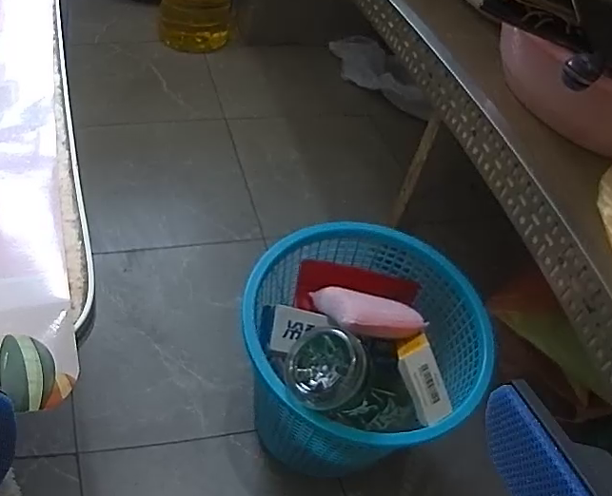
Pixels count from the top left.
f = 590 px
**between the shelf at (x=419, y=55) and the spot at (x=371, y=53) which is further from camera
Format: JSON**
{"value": "spot at (x=371, y=53)"}

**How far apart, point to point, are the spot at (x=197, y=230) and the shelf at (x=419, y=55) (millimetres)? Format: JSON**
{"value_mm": 407}

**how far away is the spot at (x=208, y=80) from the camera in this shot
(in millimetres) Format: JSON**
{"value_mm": 1110}

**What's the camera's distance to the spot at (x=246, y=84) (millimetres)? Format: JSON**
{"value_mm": 1124}

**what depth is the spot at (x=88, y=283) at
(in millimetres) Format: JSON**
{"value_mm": 205}

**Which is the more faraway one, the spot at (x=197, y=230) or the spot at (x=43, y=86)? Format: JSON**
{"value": "spot at (x=197, y=230)"}

